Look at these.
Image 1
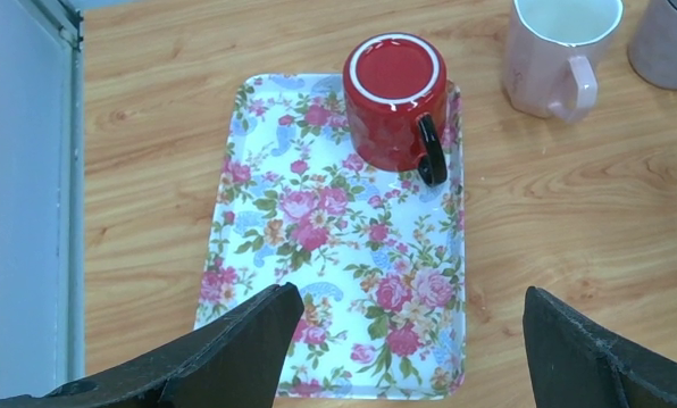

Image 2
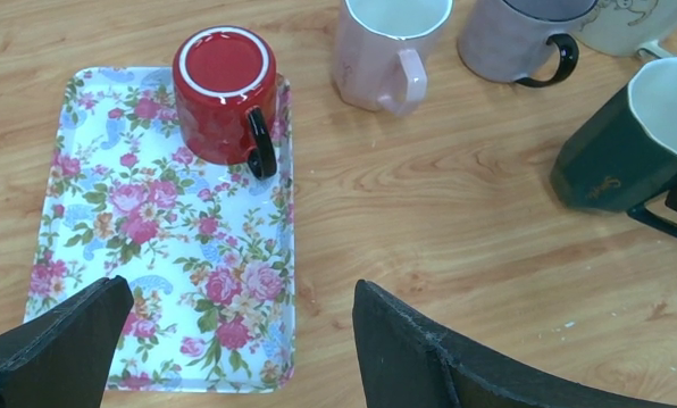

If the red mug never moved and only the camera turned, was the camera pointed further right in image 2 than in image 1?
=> yes
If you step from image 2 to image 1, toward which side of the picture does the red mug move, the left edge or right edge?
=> right edge
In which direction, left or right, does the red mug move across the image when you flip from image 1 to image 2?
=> left
